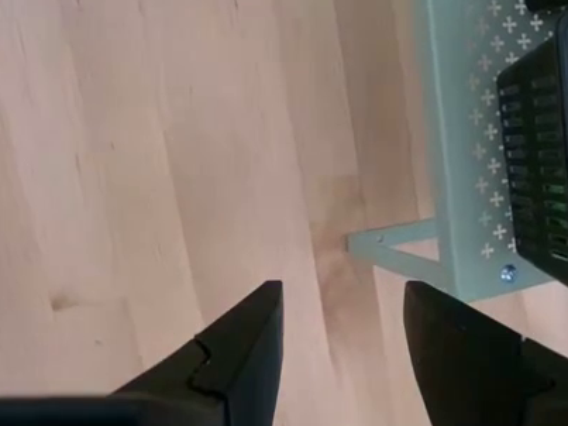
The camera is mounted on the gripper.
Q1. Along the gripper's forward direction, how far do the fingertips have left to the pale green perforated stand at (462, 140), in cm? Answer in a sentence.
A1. Depth-wise, along the approach, the pale green perforated stand at (462, 140) lies in front of the fingers by 11.5 centimeters.

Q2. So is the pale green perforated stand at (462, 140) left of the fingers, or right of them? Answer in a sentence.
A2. Relative to my fingers, the pale green perforated stand at (462, 140) is on my right.

